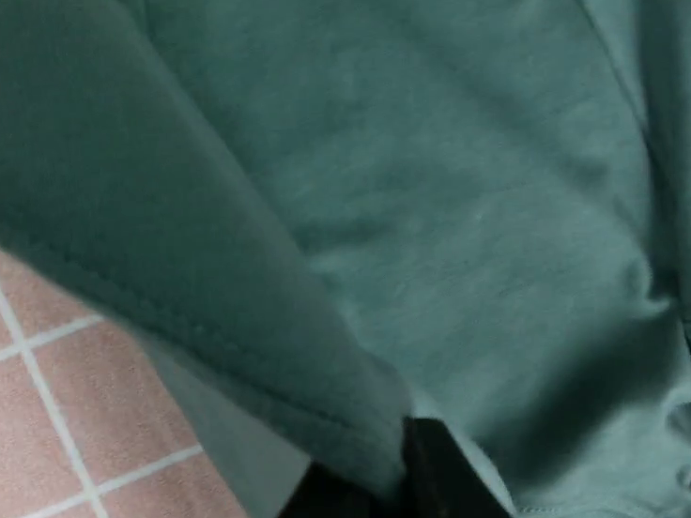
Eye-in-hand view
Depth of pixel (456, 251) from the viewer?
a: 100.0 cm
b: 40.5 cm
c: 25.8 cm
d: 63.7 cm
c
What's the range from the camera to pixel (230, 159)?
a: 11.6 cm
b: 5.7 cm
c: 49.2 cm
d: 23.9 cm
d
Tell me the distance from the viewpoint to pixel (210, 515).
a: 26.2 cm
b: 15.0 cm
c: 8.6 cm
a
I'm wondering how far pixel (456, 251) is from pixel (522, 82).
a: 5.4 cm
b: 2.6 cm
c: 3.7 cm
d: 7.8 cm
a
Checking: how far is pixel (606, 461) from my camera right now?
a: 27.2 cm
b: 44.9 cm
a
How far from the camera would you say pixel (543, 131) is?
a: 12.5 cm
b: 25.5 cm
b
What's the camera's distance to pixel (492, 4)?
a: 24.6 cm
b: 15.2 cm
a
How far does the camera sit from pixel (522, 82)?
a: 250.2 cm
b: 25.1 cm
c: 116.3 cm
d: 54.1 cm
b
